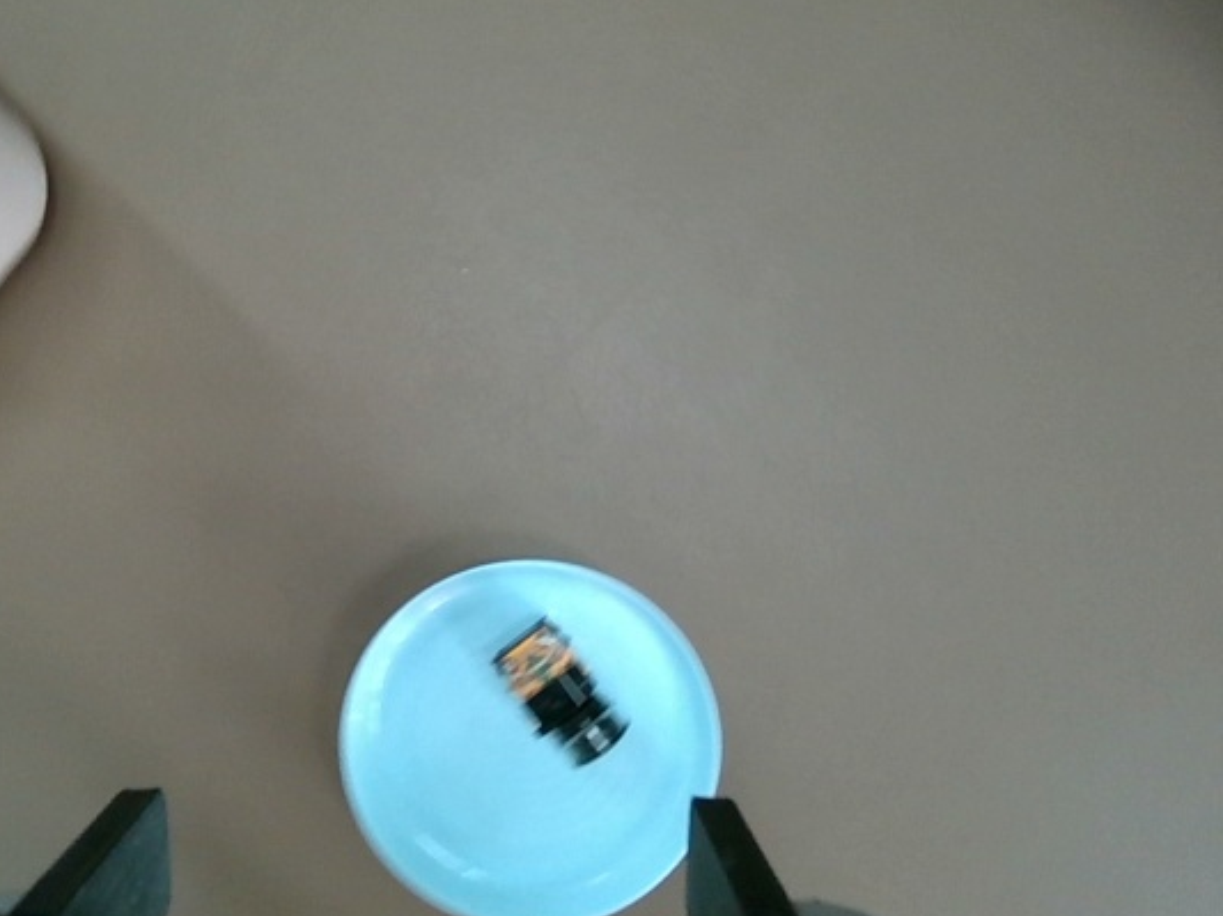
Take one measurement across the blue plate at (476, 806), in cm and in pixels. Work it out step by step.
True size ≈ 18.8 cm
Edges: (448, 909), (608, 576)
Apparent size = √((608 - 448)² + (909 - 576)²) = 369 px
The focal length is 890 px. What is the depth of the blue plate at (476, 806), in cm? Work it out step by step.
Distance from the camera = focal length × true size / apparent size = 890 × 18.8 / 369 = 45.3 cm
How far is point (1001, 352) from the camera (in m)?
0.427
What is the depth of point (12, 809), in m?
0.474
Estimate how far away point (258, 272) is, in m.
0.448
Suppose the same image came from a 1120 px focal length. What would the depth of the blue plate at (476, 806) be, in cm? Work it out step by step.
Distance from the camera = focal length × true size / apparent size = 1120 × 18.8 / 369 = 57.1 cm
